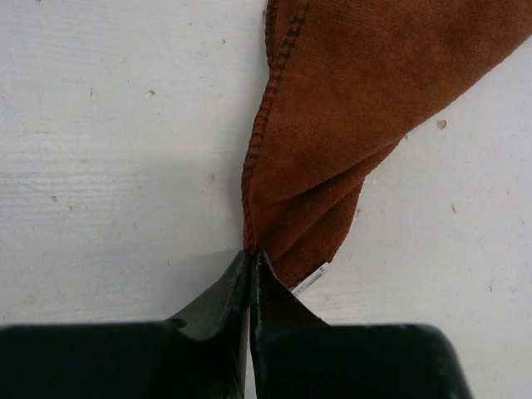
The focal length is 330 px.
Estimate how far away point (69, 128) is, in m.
0.135
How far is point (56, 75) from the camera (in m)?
0.133
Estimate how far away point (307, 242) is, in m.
0.153
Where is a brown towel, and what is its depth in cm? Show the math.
Location: (362, 70)
Edge pixels: (266, 16), (402, 136)
Size in pixels = √((402 - 266)² + (136 - 16)²) = 181 px
True size ≈ 8.5 cm
Depth = focal length × true size / size in pixels = 330 × 8.5 / 181 = 15.5 cm
